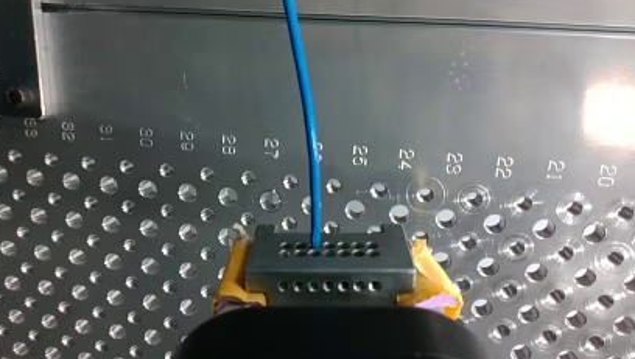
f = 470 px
(1) What's the z-distance of pixel (178, 198) from the camera (metres)?
Solution: 0.224
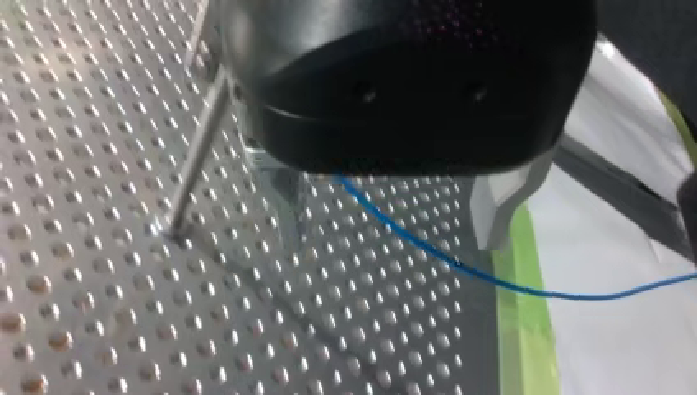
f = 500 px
(2) What's the z-distance of the upright post located at (198, 155) from the camera (metres)?
Solution: 0.235
